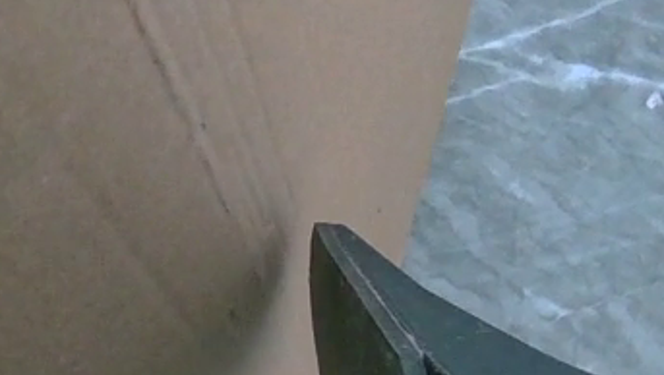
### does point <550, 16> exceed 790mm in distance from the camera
no

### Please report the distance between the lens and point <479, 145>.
Its depth is about 362mm.

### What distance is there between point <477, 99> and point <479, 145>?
roughly 22mm

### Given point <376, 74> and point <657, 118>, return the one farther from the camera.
Probably point <657, 118>.

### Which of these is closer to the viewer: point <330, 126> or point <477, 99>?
Point <330, 126>, by the look of it.

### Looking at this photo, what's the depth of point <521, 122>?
Around 367mm.

